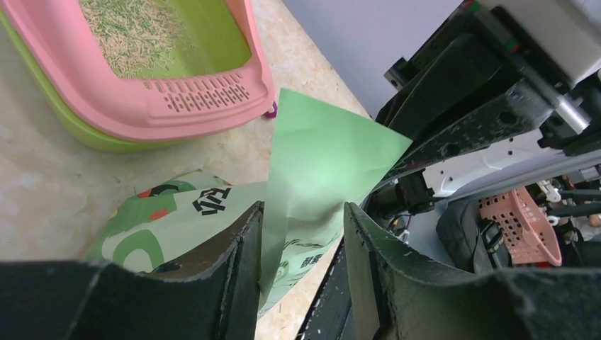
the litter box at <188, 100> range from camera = 338 mm
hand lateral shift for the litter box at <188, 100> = left by 130 mm
